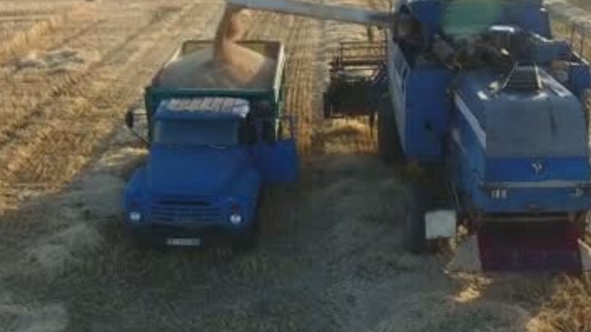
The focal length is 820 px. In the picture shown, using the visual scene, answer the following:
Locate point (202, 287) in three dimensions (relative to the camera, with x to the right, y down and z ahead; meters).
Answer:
(-1.17, 1.53, 10.36)

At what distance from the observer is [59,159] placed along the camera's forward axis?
1482cm

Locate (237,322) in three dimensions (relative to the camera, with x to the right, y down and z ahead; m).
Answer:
(-0.67, 1.81, 9.53)

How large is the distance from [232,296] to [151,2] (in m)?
24.8

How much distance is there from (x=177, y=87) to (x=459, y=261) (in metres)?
5.46

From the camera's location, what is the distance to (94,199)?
1278 cm

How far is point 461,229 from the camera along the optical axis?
11145 millimetres

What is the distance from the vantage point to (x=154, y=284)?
10447 millimetres

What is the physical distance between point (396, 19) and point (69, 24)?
18749 millimetres

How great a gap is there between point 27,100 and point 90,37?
25.9 feet

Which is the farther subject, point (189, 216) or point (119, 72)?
point (119, 72)

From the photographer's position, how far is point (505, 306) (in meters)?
9.36

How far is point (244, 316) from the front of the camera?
31.7 feet

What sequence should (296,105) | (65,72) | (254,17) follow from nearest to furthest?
(296,105) → (65,72) → (254,17)

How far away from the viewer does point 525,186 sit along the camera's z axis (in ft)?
28.9

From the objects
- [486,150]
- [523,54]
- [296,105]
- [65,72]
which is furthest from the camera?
[65,72]

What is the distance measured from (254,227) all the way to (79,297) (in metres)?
2.43

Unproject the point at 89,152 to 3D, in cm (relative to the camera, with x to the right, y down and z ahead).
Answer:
(-382, -25, 1516)

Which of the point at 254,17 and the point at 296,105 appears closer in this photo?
the point at 296,105

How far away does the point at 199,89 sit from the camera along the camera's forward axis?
1240 cm

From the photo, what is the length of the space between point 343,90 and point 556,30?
41.2ft

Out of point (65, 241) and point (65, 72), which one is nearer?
point (65, 241)

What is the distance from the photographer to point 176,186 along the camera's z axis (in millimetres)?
10624
